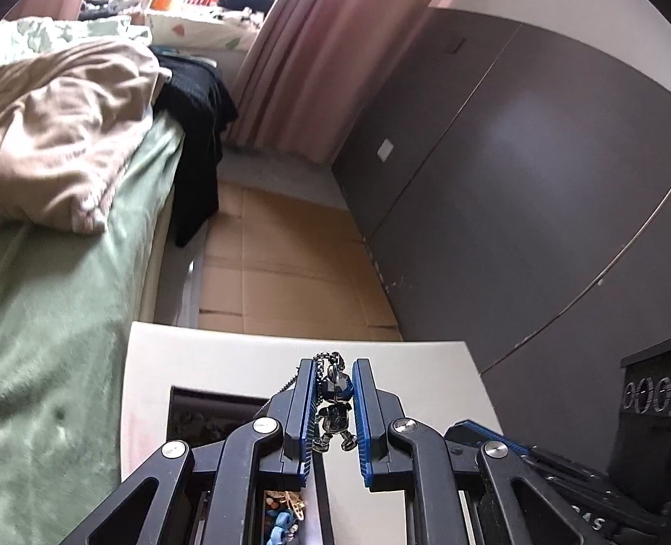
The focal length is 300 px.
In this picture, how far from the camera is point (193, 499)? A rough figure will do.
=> Point (193, 499) has a depth from the camera of 2 inches.
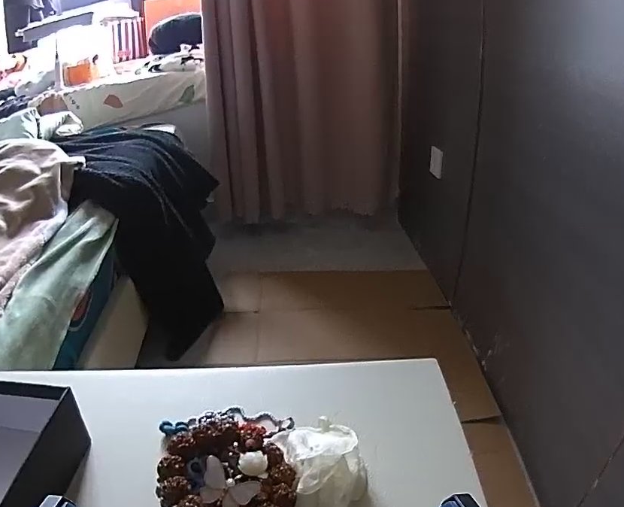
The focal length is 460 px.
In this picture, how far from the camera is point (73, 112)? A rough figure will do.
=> Point (73, 112) has a depth from the camera of 64 inches.
